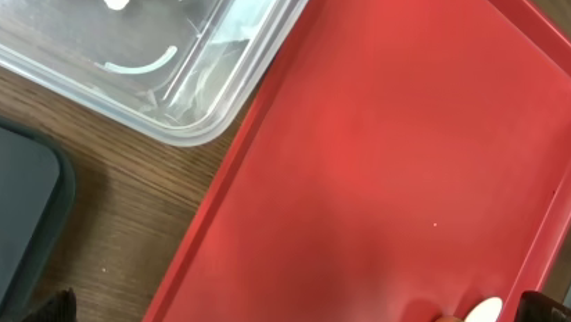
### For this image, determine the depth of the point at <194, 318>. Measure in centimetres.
27.9 centimetres

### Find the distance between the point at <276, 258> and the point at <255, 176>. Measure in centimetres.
5.7 centimetres

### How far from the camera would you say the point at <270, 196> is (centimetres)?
28.7 centimetres

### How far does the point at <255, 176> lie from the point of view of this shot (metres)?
0.281 metres

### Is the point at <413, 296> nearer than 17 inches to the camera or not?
yes

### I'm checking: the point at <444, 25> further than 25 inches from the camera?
no

